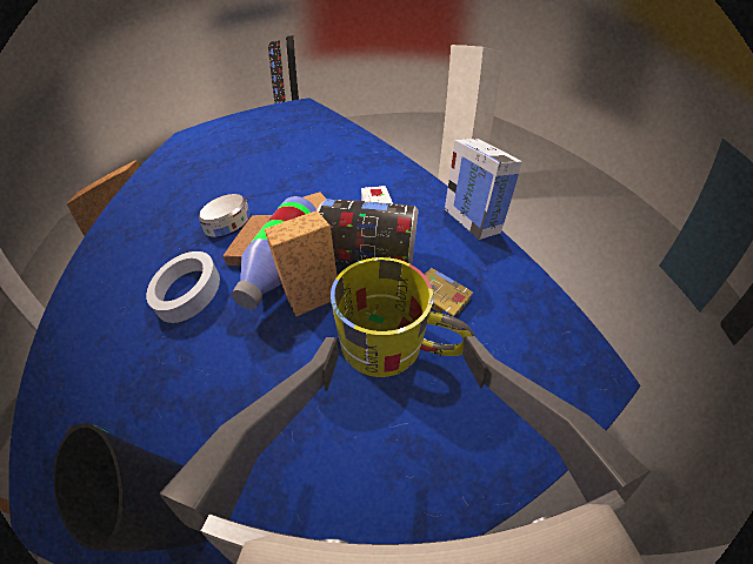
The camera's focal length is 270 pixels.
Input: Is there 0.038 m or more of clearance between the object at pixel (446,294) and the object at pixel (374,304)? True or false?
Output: false
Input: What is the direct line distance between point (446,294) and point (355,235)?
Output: 0.113 m
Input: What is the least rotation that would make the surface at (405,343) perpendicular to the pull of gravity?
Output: 89 deg
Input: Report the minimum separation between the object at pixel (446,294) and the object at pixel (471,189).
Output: 0.105 m
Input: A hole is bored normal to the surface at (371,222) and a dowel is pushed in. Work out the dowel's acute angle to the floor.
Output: 55 deg
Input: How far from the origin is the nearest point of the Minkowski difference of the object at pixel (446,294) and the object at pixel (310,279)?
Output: 0.074 m
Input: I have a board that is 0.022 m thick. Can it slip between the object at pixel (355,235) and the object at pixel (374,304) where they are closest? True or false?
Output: true
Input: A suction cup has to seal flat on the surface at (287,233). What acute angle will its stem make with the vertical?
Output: 1 deg
